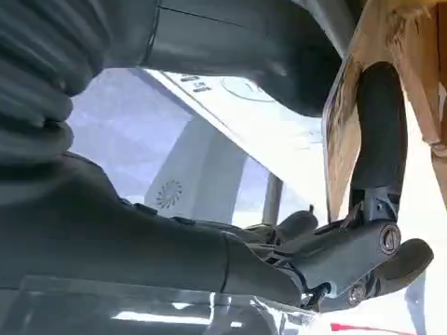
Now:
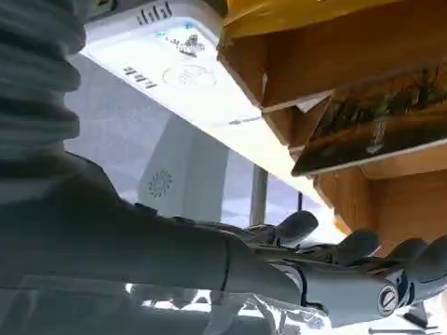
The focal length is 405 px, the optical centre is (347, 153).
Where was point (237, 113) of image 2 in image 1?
[306, 140]
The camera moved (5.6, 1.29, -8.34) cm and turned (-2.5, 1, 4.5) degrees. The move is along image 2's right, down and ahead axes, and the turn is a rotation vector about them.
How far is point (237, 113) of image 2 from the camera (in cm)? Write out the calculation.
Match in image 1: (306, 140)
Lens distortion: small
Without the rotation = (306, 140) rotated by (2.5, -1, -4.5) degrees = (297, 126)
Disparity in x = 297 - 237 = 60 px
Pixels from centre = 297 - 347 = -50 px
Depth = (focal length × move right - pixels from centre × move ahead) / disparity = (405 × 5.6 - (-50) × (-8.34)) / 60 = (2268 - 417) / 60 = 1851 / 60 = 30.9 cm
